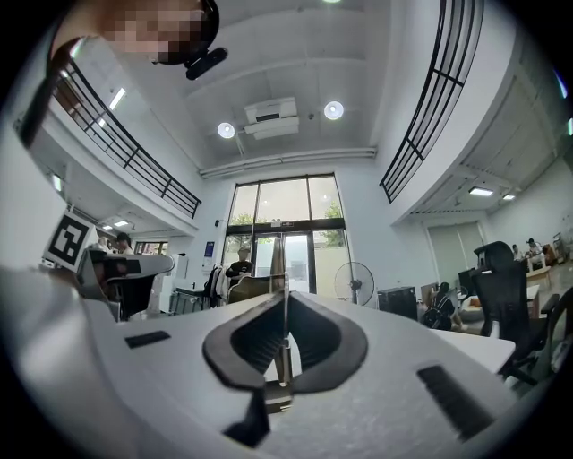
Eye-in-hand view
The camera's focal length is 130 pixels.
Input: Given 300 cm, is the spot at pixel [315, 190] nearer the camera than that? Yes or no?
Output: no
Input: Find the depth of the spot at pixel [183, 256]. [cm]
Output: The depth is 355.0 cm.
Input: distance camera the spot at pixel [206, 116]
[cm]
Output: Depth: 355.1 cm.
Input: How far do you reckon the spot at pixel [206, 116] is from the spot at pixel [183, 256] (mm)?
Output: Just about 4893 mm.
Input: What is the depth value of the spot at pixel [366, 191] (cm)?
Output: About 362.0 cm.
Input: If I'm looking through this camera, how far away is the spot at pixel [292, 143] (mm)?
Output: Its depth is about 4768 mm.
